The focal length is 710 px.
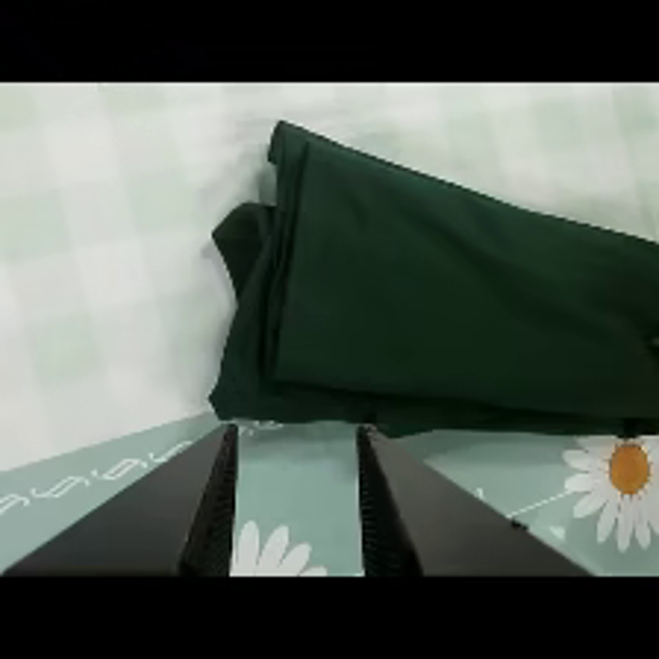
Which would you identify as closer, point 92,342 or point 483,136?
point 92,342

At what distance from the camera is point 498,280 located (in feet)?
1.566

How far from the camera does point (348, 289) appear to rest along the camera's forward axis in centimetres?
44.6

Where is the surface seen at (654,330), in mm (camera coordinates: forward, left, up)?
(514, -253, 7)

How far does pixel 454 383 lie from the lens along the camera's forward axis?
46.3cm

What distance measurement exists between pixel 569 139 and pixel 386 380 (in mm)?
250

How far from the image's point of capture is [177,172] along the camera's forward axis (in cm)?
44.3

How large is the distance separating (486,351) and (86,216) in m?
0.269

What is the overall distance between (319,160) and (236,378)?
0.146 m

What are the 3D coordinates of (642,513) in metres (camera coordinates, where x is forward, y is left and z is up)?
(0.538, -0.255, -0.131)

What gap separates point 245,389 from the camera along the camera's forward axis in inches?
16.95

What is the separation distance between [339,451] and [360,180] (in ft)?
0.578

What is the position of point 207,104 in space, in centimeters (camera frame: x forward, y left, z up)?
(45.3, 6.4, 15.2)

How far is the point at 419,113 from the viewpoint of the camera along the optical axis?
500 millimetres

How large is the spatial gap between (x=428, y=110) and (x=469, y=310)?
0.149 meters

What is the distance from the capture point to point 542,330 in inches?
19.19

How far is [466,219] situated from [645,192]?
0.185 metres

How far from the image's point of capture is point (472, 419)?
1.571 feet

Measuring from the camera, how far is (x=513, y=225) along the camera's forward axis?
0.486m
